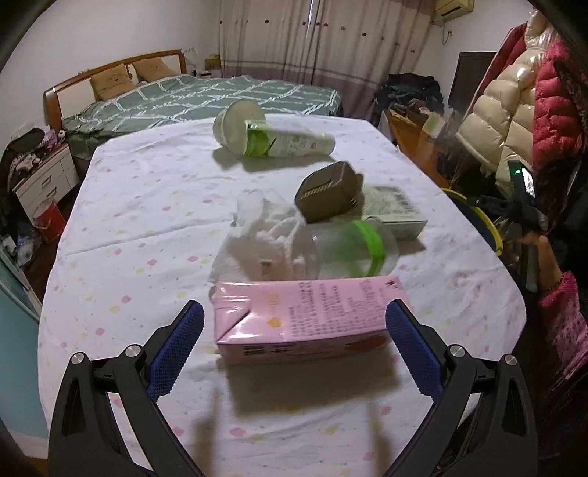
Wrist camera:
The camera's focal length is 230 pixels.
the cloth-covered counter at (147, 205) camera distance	23.0cm
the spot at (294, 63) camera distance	232.0cm
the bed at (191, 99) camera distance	125.4cm
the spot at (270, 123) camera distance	30.3cm
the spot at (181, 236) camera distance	20.5cm
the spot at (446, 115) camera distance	142.5cm
